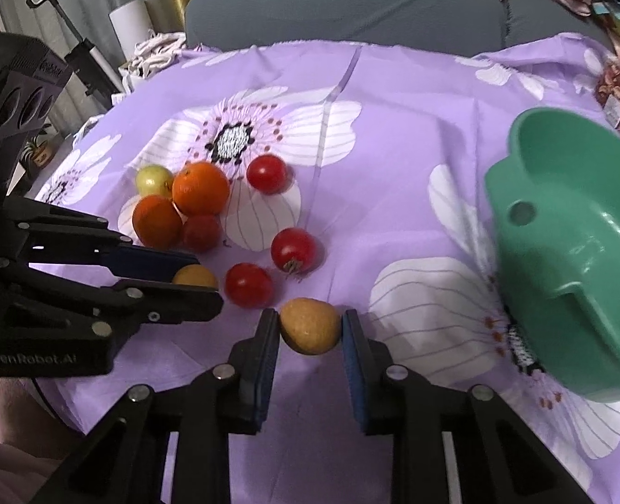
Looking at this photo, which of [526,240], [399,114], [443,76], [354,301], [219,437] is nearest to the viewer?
[219,437]

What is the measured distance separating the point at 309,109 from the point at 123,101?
490mm

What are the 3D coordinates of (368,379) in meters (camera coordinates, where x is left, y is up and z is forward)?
(-0.017, -0.038, 0.077)

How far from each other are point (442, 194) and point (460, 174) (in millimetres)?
67

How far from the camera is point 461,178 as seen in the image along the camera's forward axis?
200 mm

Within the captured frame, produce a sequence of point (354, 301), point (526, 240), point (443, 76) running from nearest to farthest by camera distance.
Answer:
point (526, 240) → point (354, 301) → point (443, 76)

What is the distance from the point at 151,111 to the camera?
0.366m

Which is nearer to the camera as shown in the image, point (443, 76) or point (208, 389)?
point (208, 389)

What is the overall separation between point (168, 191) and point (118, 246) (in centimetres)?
11.2

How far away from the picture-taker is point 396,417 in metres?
0.065

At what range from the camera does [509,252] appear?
9.0 centimetres

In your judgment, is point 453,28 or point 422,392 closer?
point 422,392

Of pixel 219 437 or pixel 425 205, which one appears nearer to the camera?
pixel 219 437

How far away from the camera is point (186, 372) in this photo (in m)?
0.133

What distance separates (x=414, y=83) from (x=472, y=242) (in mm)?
267

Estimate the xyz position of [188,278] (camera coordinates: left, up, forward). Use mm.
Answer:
(63, -14, 138)

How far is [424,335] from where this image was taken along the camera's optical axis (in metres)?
0.114

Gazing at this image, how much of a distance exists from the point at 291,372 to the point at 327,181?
141 millimetres

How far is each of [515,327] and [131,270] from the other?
207mm

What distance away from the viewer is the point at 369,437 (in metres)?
0.102

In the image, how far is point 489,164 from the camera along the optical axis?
0.685 ft

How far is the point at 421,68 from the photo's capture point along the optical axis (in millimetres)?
335

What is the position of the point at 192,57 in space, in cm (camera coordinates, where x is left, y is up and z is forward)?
(29.6, 48.4, 54.9)
